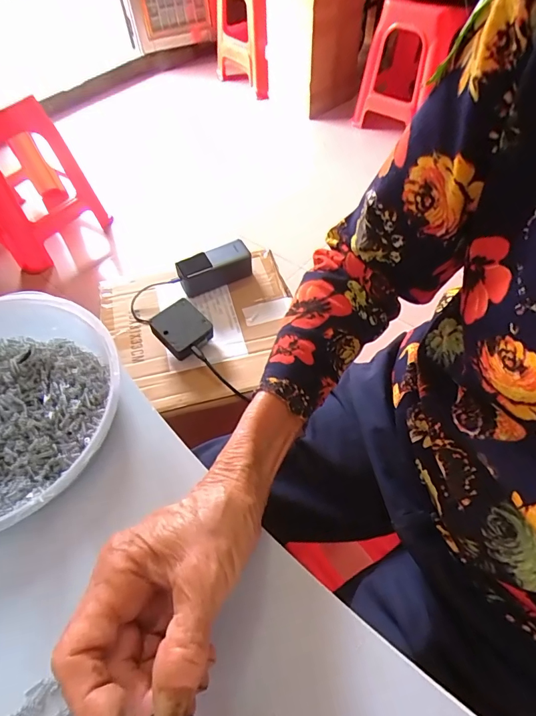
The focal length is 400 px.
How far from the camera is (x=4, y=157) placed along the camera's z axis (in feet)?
4.88

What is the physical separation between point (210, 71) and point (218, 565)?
280.2 cm

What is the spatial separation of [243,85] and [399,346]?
94.15 inches

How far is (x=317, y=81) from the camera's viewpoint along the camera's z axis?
6.484ft

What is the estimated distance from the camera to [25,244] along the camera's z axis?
56.70 inches

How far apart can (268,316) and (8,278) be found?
1.28 m

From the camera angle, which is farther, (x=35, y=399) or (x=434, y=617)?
(x=434, y=617)

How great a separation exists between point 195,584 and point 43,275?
1.57 meters

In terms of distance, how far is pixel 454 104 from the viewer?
0.778 ft

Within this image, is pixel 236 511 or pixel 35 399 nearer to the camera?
pixel 236 511

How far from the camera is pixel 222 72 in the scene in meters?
2.33

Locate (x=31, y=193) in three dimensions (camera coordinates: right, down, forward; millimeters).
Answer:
(-1001, -695, 1690)

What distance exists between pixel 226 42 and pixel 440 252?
2550mm

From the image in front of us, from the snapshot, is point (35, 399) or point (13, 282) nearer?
point (35, 399)

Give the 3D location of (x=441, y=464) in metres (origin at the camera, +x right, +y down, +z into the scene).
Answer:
(0.141, 0.087, 0.324)

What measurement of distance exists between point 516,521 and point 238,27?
2704 millimetres

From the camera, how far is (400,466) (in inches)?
15.69

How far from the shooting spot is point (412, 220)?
0.933ft

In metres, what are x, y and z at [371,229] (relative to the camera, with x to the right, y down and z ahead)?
(0.079, -0.098, 0.305)

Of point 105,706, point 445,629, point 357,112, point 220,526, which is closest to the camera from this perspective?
point 105,706

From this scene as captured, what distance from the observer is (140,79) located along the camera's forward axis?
2306mm

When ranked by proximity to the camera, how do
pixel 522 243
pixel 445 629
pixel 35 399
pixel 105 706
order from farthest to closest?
1. pixel 445 629
2. pixel 35 399
3. pixel 522 243
4. pixel 105 706

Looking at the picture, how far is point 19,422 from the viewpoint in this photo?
0.956 feet
